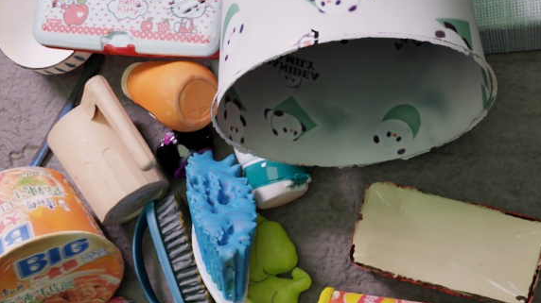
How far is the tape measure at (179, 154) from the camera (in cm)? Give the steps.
Opposite edges: (164, 172), (211, 128)
True span ≈ 6.5 cm
Apparent span = sqrt((211 - 164)^2 + (172 - 128)^2) = 64 px
Focal length ≈ 870 px
Distance = focal length * true span / apparent span = 870 * 6.5 / 64 = 88.4 cm
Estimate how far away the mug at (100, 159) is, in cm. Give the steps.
Opposite edges: (85, 83), (158, 197)
True span ≈ 13.4 cm
Apparent span = sqrt((158 - 85)^2 + (197 - 83)^2) = 135 px
Distance = focal length * true span / apparent span = 870 * 13.4 / 135 = 86.4 cm
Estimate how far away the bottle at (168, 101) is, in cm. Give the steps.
Opposite edges: (120, 87), (217, 87)
True span ≈ 9.5 cm
Apparent span = 217 - 120 = 97 px
Distance = focal length * true span / apparent span = 870 * 9.5 / 97 = 85.2 cm
